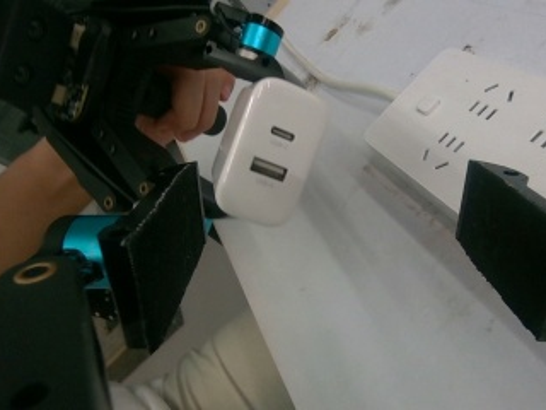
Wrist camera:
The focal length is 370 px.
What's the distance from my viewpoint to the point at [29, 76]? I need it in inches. 6.5
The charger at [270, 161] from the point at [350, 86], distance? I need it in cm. 23.5
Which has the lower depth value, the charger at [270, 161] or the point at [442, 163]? charger at [270, 161]
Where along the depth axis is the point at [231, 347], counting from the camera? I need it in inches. 17.2
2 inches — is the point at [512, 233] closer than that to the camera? No.
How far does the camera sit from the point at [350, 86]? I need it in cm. 32.7
